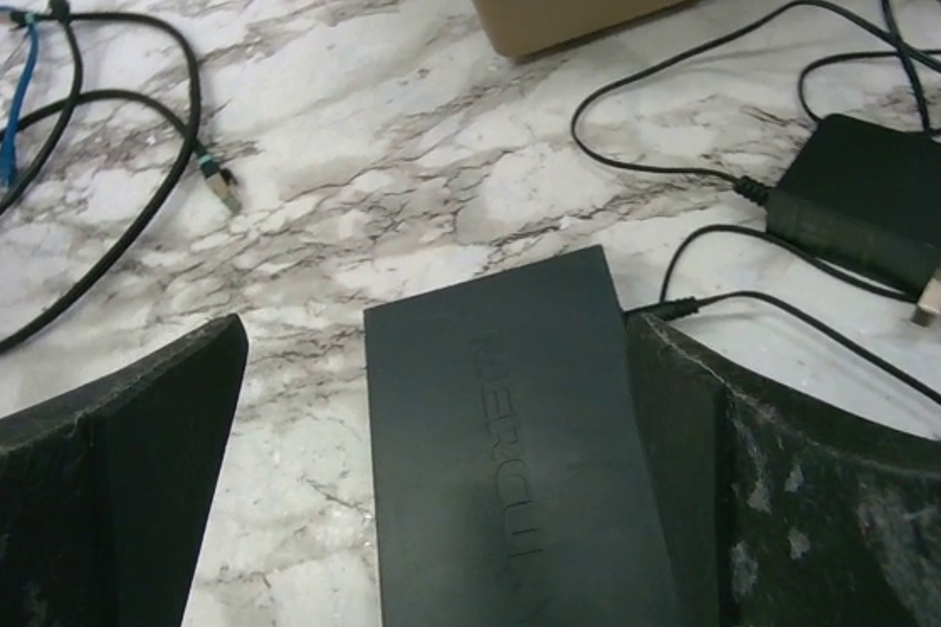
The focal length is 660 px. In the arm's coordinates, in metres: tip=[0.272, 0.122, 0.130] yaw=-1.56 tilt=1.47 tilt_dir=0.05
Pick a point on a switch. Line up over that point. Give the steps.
Switch: pixel (511, 461)
Going straight down, the gripper lands at: (529, 449)
Error right in the picture ≈ -0.007 m
Error up in the picture ≈ -0.004 m
Picture right, in the arm's axes = (cos(yaw), sin(yaw)) = (cos(-1.56), sin(-1.56)) = (0.011, -1.000)
Picture up, in the arm's axes = (-sin(yaw), cos(yaw)) = (1.000, 0.011)
Move = error right × picture right + error up × picture up = -0.007 × (0.011, -1.000) + (-0.004) × (1.000, 0.011) = (-0.004, 0.007) m
New position = tip + move = (0.272, 0.122) + (-0.004, 0.007) = (0.268, 0.129) m
Distance to move = √((-0.004)² + 0.007²) = 0.008 m
Lined up already (within 0.02 m)? 0.008 < 0.02, so yes
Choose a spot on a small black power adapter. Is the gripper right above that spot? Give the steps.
Small black power adapter: pixel (898, 200)
Going straight down, the gripper lands at: (529, 449)
Error right in the picture ≈ 0.133 m
Error up in the picture ≈ 0.066 m
Picture right, in the arm's axes = (cos(yaw), sin(yaw)) = (cos(-1.56), sin(-1.56)) = (0.011, -1.000)
Picture up, in the arm's axes = (-sin(yaw), cos(yaw)) = (1.000, 0.011)
Move = error right × picture right + error up × picture up = 0.133 × (0.011, -1.000) + 0.066 × (1.000, 0.011) = (0.067, -0.132) m
New position = tip + move = (0.272, 0.122) + (0.067, -0.132) = (0.339, -0.010) m
Distance to move = √(0.067² + (-0.132)²) = 0.148 m
Lined up (within 0.02 m)? 0.148 ≥ 0.02, so no
